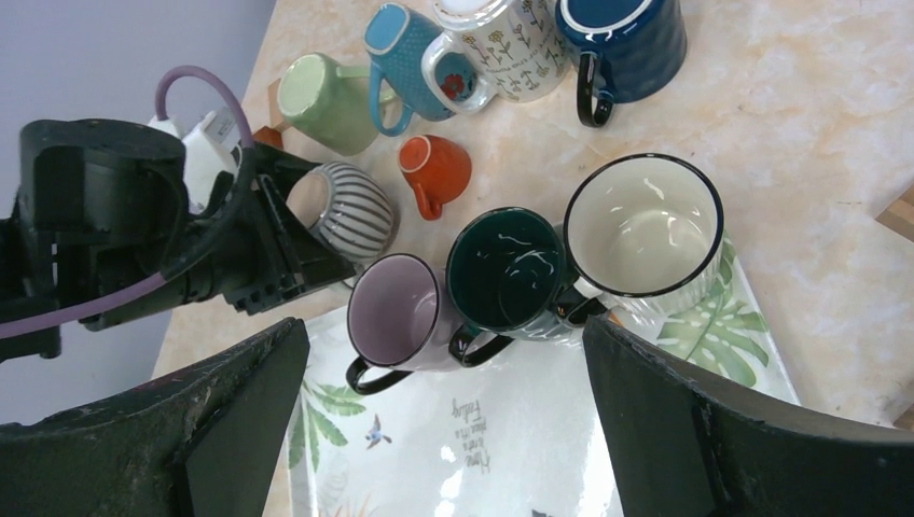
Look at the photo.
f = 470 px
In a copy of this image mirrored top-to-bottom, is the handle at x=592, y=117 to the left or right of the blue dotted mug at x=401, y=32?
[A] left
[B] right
B
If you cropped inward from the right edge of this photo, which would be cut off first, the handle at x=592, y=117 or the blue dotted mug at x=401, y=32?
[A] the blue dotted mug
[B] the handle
B
